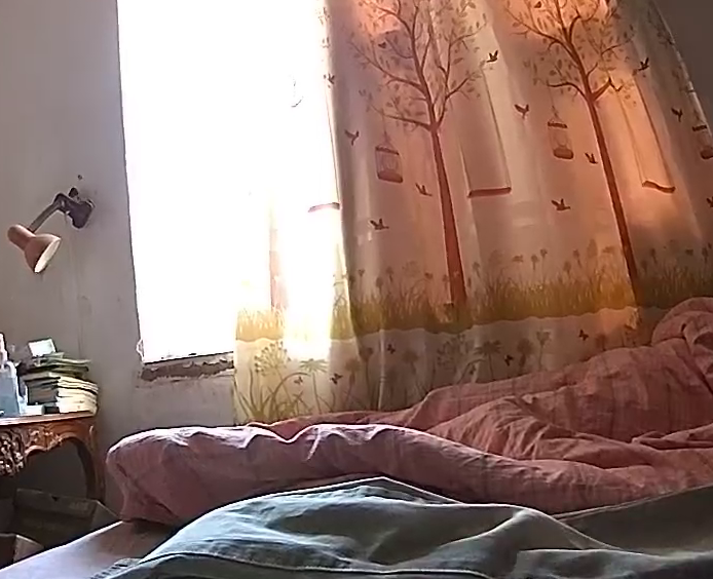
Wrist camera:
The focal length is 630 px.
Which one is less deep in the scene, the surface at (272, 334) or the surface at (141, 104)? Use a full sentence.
Of the surface at (272, 334) and the surface at (141, 104), the lower depth value goes to the surface at (272, 334).
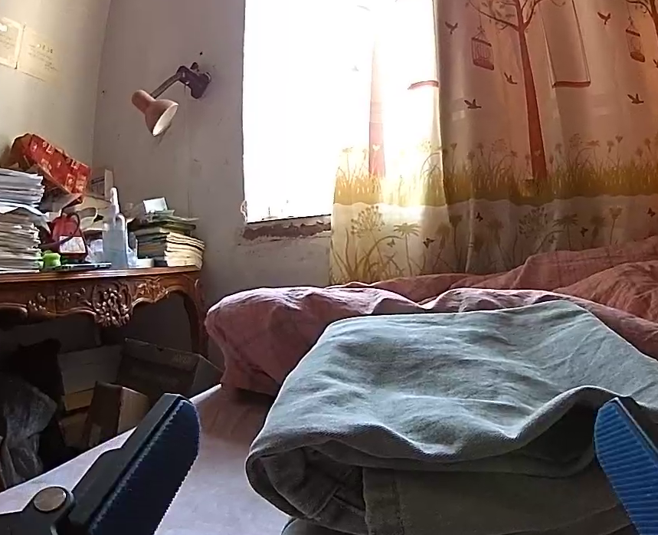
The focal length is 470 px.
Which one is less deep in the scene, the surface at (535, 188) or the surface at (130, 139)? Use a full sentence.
Of the surface at (535, 188) and the surface at (130, 139), the lower depth value goes to the surface at (535, 188).
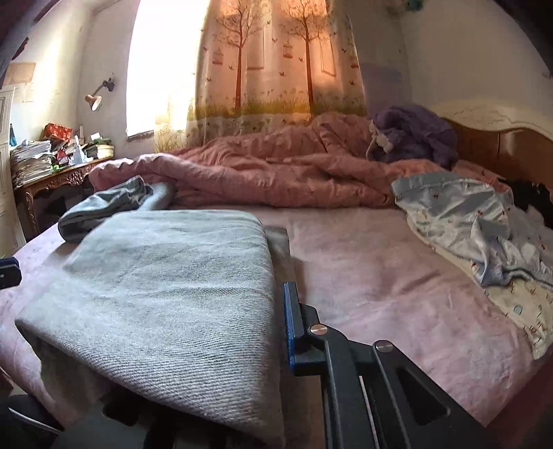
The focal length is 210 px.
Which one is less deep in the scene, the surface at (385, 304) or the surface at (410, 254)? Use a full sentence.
Of the surface at (385, 304) and the surface at (410, 254), the lower depth value goes to the surface at (385, 304).
